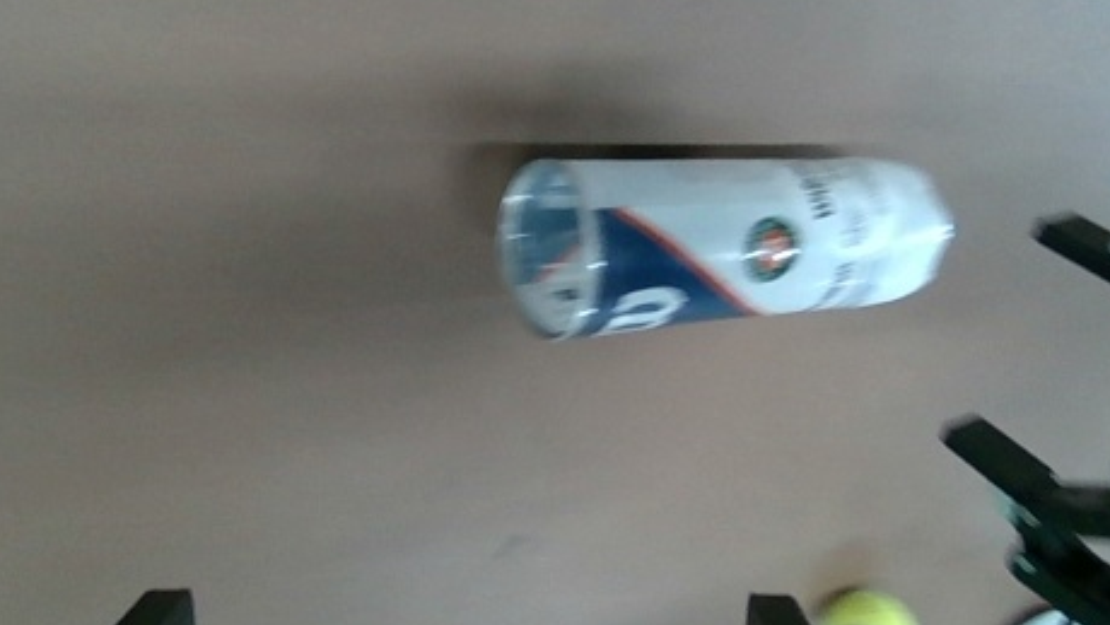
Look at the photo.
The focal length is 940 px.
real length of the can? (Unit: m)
0.22 meters
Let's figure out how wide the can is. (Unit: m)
0.07 meters
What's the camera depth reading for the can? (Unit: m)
0.37 meters
